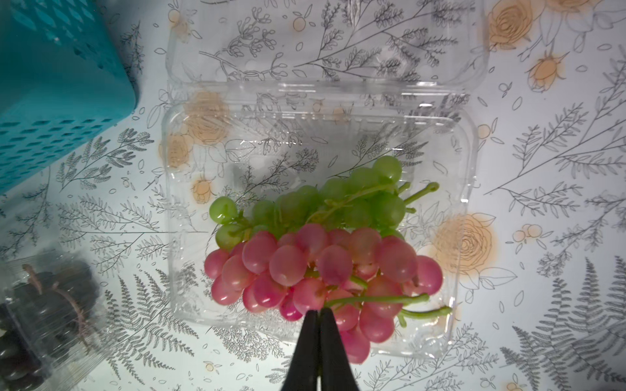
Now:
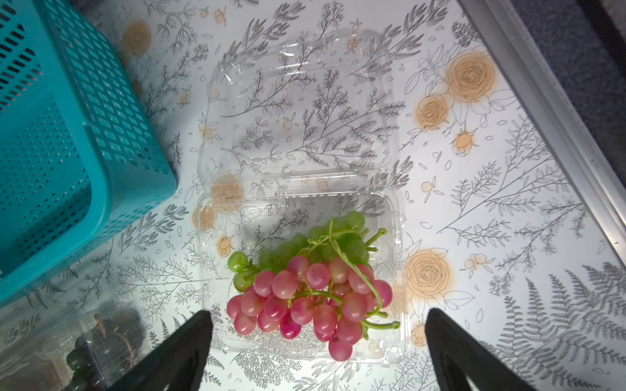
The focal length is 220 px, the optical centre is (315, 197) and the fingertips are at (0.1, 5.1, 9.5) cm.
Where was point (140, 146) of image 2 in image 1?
[78, 26]
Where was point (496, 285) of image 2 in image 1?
[546, 264]
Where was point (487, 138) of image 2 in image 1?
[579, 68]
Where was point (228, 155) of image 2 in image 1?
[211, 63]
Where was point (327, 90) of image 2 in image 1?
out of view
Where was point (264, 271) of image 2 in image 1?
[258, 231]
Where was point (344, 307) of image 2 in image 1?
[369, 293]
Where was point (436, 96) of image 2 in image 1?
[520, 0]
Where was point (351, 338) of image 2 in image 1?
[381, 334]
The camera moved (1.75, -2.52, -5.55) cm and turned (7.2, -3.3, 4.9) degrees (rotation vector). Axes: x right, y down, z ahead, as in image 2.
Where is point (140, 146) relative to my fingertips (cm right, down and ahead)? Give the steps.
Same point in image 1: (78, 26)
Lens distortion: small
Corrected for the turn = (78, 26) rotated by (-7.2, 3.3, -4.9) degrees = (109, 91)
Parallax in y = 91 - 146 = -55 px
Pixels from centre = 91 - 197 = -106 px
Depth = (focal length * move down - pixels from centre * move ahead) / parallax = (220 * (-2.52) - (-106) * (-5.55)) / (-55) = (-554.4 - 588.3) / (-55) = -1142.7 / (-55) = 20.8 cm
Right of the camera ~ -16.7 cm
Down from the camera ~ -4.4 cm
From the fingertips = (right, down, depth) - fingertips = (-16.7, -4.4, 20.8) - (0.1, 5.1, 9.5) = (-16.8, -9.5, 11.3) cm
If I closed now, would that point be between the fingertips? no
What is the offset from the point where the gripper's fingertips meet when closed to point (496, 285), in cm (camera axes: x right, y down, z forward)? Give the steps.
Same point in image 1: (546, 264)
Lens distortion: small
Corrected for the turn = (546, 264) rotated by (-7.2, 3.3, -4.9) degrees = (593, 278)
Parallax in x = 593 - 496 = 97 px
Pixels from centre = 593 - 315 = 278 px
Depth = (focal length * move right - pixels from centre * move ahead) / parallax = (220 * 1.75 - 278 * (-5.55)) / 97 = (385 - (-1542.9)) / 97 = 1927.9 / 97 = 19.9 cm
Right of the camera ~ 16.4 cm
Down from the camera ~ 7.5 cm
From the fingertips = (right, down, depth) - fingertips = (16.4, 7.5, 19.9) - (0.1, 5.1, 9.5) = (16.3, 2.4, 10.4) cm
If I closed now, would that point be between the fingertips? no
